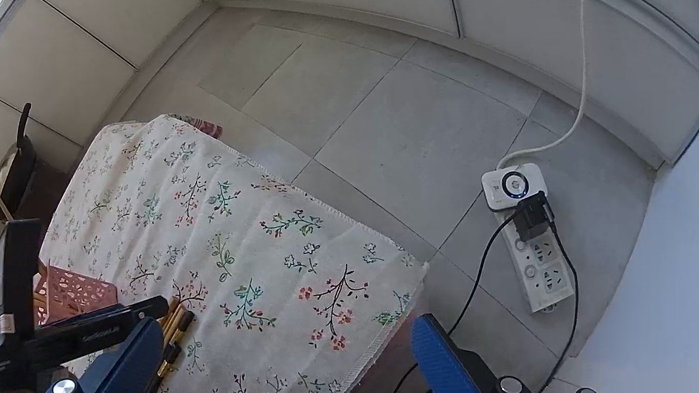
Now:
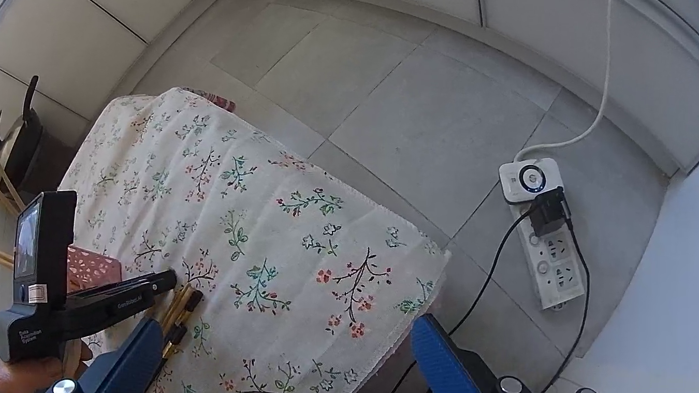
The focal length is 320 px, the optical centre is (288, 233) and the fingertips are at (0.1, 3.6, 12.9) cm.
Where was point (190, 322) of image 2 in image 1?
[184, 341]
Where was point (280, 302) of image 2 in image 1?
[266, 319]
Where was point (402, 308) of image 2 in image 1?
[380, 320]
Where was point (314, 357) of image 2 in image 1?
[299, 370]
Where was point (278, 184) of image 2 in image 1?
[260, 207]
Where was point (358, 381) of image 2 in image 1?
[342, 391]
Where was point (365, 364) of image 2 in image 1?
[348, 374]
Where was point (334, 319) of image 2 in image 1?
[316, 333]
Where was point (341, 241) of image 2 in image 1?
[321, 259]
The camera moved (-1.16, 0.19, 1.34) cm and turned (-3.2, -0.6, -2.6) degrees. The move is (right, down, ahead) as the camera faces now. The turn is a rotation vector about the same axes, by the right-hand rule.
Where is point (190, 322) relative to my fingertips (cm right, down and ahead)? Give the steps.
In image 1: (184, 341)
Lens distortion: small
With the camera's turn undone = (184, 341) rotated by (3.2, 0.6, 2.6) degrees = (185, 317)
Disparity in x = 185 - 190 = -5 px, too small to triangulate
Depth by eye ~ 27.7 cm
Right of the camera ~ -9.0 cm
Down from the camera ~ 8.2 cm
Offset = (right, down, depth) - fingertips = (-9.0, 8.2, 27.7) - (0.1, 3.6, 12.9) = (-9.1, 4.6, 14.8) cm
Would closing now pinch that exact spot? no
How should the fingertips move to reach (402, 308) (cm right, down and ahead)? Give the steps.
In image 1: (380, 320)
Lens distortion: too large to triangulate
Depth by eye ~ 19.0 cm
Right of the camera ~ 7.2 cm
Down from the camera ~ 4.8 cm
Offset = (right, down, depth) - fingertips = (7.2, 4.8, 19.0) - (0.1, 3.6, 12.9) = (7.1, 1.2, 6.1) cm
Would closing now pinch that exact spot? no
